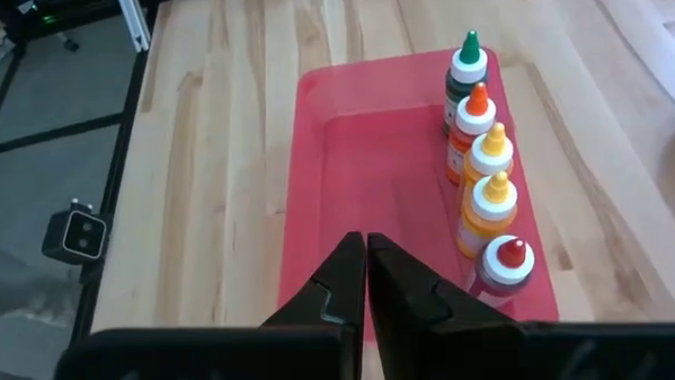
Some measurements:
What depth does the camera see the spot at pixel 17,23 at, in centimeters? 61.5 cm
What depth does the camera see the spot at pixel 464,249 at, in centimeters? 30.3 cm
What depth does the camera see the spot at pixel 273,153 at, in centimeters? 41.2 cm
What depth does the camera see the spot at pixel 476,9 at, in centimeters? 44.6 cm
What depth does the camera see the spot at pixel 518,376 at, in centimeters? 3.7 cm
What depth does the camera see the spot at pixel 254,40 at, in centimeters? 51.0 cm
